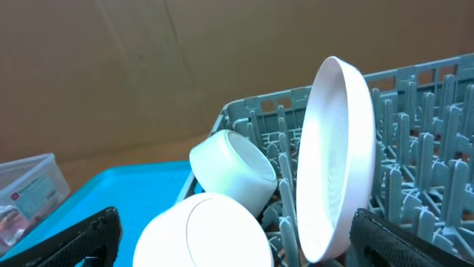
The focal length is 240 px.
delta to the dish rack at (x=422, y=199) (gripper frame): right: 224 mm, down: 120 mm and forward: 156 mm
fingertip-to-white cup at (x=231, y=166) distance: 162 mm
